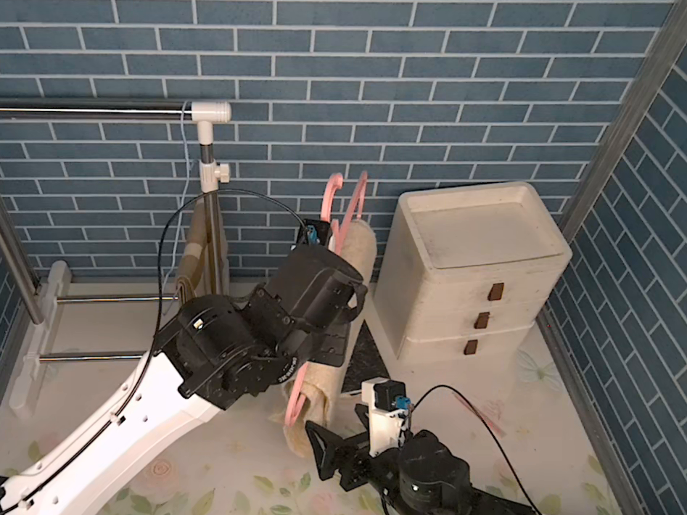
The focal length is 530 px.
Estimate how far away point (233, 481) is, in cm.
92.7
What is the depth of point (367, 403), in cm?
65.2
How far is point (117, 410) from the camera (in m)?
0.416
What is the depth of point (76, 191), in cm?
108.5
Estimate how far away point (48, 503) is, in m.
0.409
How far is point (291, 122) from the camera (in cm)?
97.3
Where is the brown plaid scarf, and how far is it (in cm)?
(207, 249), 93.9 cm
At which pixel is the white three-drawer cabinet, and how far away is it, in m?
(466, 273), 0.909 m
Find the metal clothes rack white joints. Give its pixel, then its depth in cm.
(44, 307), 112.9 cm
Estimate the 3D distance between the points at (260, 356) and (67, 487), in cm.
17.8
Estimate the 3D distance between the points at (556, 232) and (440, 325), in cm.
26.0
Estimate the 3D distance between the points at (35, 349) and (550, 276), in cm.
98.0
